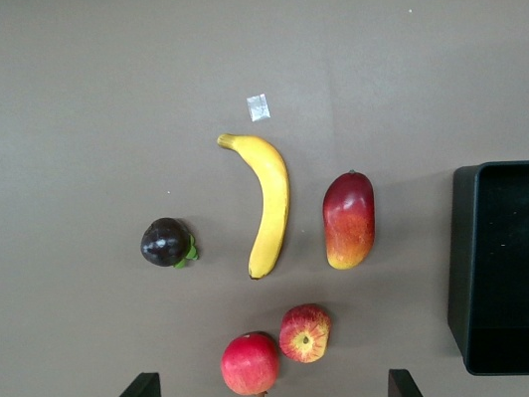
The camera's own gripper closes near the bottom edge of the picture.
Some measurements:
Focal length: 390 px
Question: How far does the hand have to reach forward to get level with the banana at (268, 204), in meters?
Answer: 0.317 m from the fingertips.

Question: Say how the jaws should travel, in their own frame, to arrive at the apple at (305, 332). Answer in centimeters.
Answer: The gripper should go 1.5 cm to the right, 8.6 cm down and 30.5 cm forward.

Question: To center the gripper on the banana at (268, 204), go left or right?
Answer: Confirmed: left.

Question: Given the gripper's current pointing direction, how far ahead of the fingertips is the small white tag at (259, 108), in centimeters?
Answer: Roughly 33.9 cm.

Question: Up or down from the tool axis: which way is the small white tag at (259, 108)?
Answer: It's up.

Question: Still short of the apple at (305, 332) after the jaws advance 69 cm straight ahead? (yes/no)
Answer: no

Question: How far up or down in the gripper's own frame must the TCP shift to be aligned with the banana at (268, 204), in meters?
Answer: Move 0.071 m up.

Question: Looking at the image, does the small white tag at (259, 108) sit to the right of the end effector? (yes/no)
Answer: no

